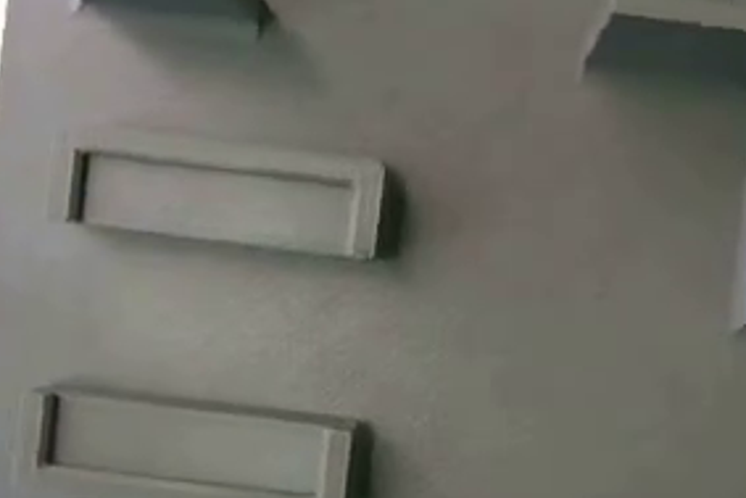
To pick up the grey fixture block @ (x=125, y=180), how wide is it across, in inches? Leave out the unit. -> 0.7
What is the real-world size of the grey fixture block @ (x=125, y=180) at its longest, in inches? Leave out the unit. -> 2.2
